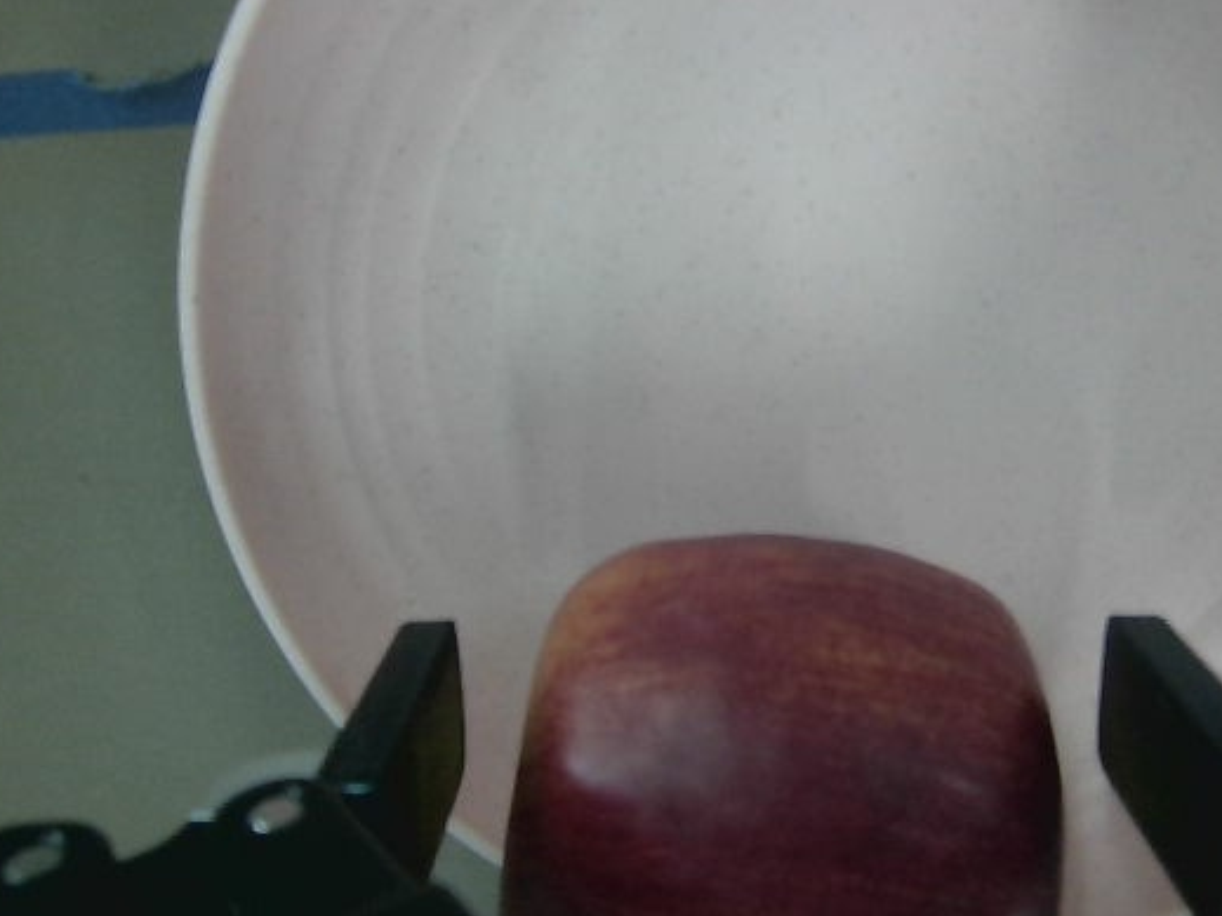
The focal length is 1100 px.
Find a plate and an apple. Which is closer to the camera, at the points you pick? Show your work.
Plate: at (940, 194), depth ≈ 16.0 cm
Apple: at (787, 735), depth ≈ 11.3 cm
Comparison: 11.3 < 16.0
Closer to the camera: apple
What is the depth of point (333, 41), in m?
0.147
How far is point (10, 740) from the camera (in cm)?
20.9
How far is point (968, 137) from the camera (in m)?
0.158
